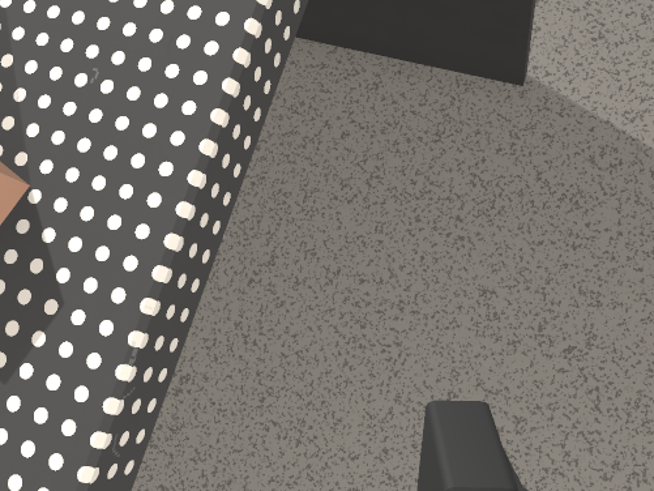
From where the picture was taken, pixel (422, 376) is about 38.3 inches away.
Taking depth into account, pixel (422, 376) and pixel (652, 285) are 13.2 inches apart.
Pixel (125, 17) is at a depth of 8.0 inches.
